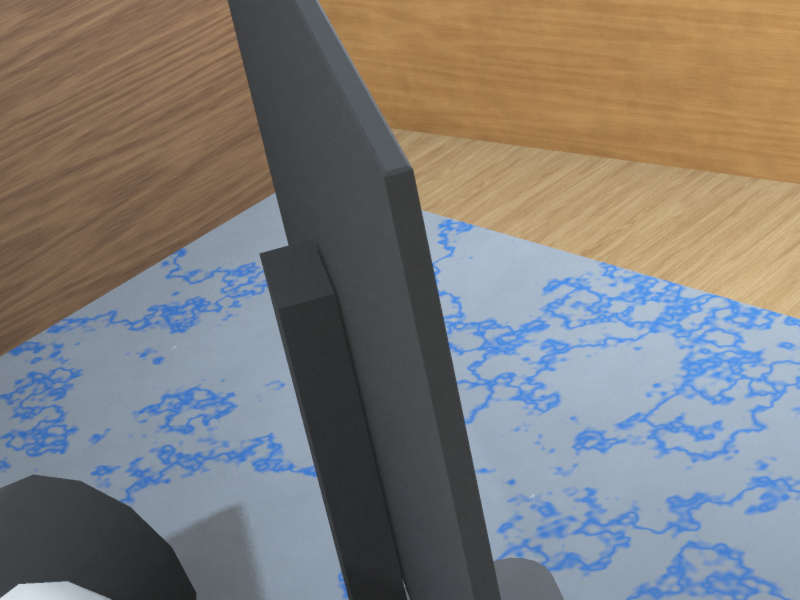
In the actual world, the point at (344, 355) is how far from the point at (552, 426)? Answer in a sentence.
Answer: I get 38.7 centimetres.
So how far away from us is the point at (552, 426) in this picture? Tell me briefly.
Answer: Approximately 114.0 centimetres.
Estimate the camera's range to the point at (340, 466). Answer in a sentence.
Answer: I'd estimate 80.3 centimetres.
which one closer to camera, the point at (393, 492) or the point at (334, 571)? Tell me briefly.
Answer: The point at (393, 492), I think.
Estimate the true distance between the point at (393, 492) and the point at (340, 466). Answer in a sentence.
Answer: It comes to 5.0 centimetres.
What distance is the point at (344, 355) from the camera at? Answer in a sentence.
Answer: I'd estimate 77.7 centimetres.
